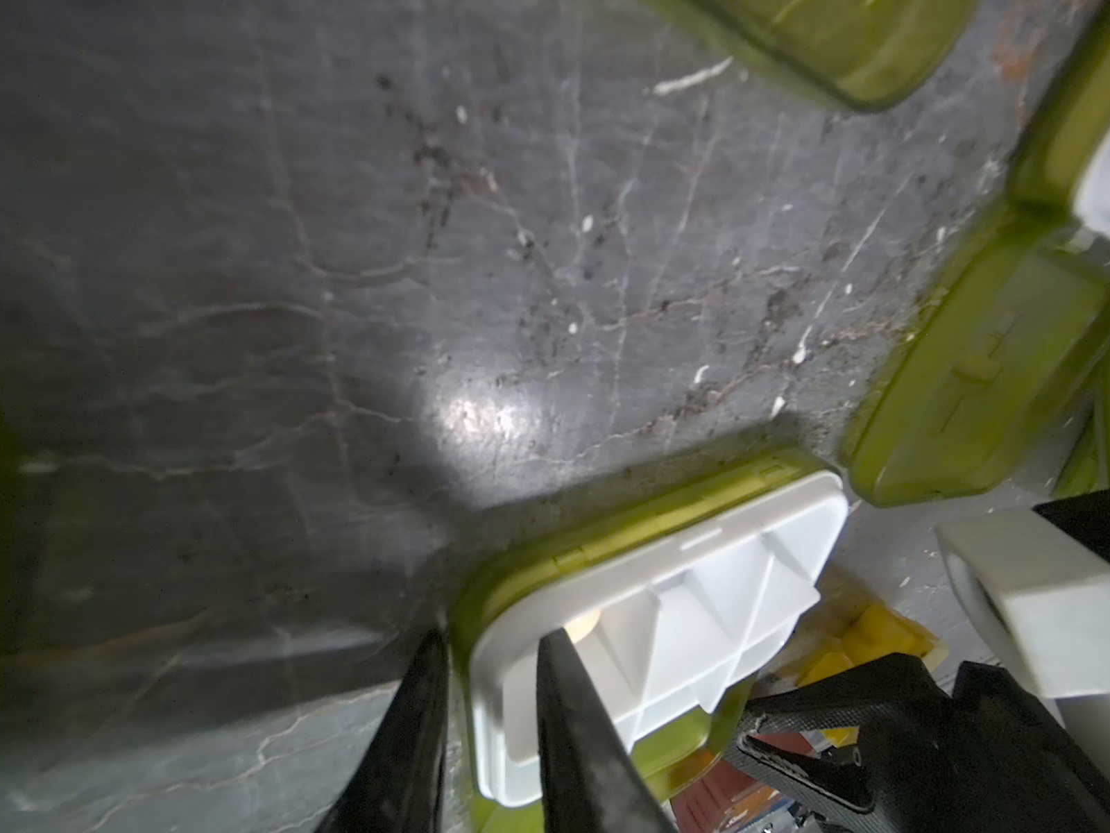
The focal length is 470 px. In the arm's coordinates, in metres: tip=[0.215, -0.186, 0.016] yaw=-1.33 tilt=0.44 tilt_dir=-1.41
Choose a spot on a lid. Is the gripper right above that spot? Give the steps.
Lid: pixel (689, 609)
Where the gripper would land: (491, 662)
Offset right in the picture ~ 0.042 m
Offset up in the picture ~ 0.005 m
Picture right, in the arm's axes = (cos(yaw), sin(yaw)) = (cos(-1.33), sin(-1.33)) = (0.238, -0.971)
Picture up, in the arm's axes = (-sin(yaw), cos(yaw)) = (0.971, 0.238)
Move = offset right * picture right + offset up * picture up = 0.042 * (0.238, -0.971) + 0.005 * (0.971, 0.238) = (0.015, -0.040) m
New position = tip + move = (0.215, -0.186) + (0.015, -0.040) = (0.230, -0.226) m
Distance to move = sqrt(0.015**2 + (-0.040)**2) = 0.043 m
Lined up (within 0.02 m)? 0.043 >= 0.02, so no
